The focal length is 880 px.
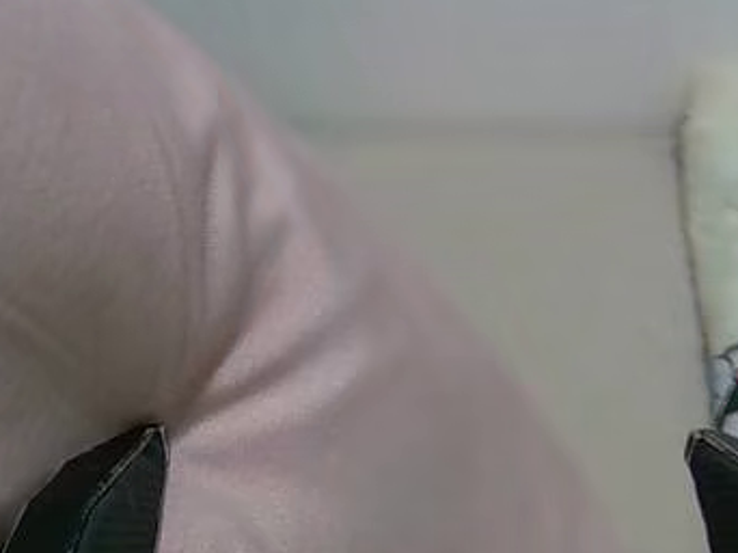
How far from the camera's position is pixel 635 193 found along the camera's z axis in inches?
31.95

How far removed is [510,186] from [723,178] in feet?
0.604

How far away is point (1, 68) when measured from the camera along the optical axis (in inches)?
3.88

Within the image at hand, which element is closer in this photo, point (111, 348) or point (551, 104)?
point (111, 348)

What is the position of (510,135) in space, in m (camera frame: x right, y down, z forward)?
(0.139, -0.138, 0.878)

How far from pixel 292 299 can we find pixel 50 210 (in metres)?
0.051

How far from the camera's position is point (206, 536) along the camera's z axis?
0.400 feet

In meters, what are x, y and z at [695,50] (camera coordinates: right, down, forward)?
(0.307, -0.211, 0.841)

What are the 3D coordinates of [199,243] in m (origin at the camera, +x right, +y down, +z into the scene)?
(-0.023, -0.004, 0.121)

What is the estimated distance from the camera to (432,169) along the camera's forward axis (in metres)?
0.842

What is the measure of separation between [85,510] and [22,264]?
27 mm

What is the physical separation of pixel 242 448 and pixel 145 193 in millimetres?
40

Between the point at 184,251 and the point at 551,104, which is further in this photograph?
the point at 551,104

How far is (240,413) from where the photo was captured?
12.8cm

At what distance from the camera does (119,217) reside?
0.108m

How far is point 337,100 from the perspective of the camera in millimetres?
892

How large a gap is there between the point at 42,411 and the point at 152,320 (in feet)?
0.068

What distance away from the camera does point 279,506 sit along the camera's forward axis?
13.1 cm

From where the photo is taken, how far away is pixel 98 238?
0.102 metres

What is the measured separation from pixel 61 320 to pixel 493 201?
730 millimetres
